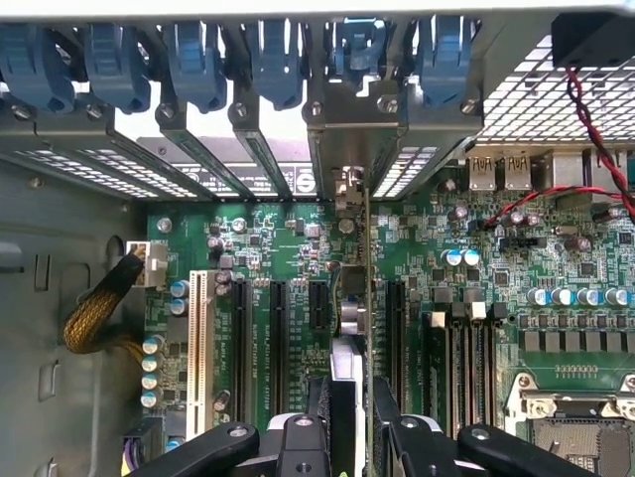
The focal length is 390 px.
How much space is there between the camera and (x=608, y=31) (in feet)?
0.24

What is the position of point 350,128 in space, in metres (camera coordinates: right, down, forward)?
(0.009, -0.031, 0.106)

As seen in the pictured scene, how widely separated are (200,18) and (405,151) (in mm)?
74

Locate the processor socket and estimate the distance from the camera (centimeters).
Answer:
[575,417], 20.0 centimeters

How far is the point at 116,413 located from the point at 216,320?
67mm

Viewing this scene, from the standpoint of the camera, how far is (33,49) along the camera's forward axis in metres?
0.09

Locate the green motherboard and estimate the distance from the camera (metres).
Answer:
(288, 248), 0.214 metres

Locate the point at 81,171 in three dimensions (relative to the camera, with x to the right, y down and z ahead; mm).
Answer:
(-90, -27, 148)

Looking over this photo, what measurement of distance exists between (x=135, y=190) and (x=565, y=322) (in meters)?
0.23

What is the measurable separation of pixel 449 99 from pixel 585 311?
170 mm

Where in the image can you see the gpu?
(367, 298)

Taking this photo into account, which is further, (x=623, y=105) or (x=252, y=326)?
(x=252, y=326)

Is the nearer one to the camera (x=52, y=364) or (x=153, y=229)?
(x=52, y=364)

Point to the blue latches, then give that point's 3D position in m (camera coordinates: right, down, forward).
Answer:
[198,70], at (-0.028, -0.041, 0.092)

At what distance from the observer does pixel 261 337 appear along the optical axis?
21.1cm

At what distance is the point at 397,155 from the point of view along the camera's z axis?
0.12 m

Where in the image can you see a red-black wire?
(585,119)

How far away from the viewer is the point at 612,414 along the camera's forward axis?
7.89 inches

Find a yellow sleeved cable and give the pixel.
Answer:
(99, 308)

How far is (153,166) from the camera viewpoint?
14.5 cm

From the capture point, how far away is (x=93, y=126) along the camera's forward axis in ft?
0.35

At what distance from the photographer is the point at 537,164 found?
19.6 cm

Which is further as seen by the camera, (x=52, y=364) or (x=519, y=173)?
(x=519, y=173)
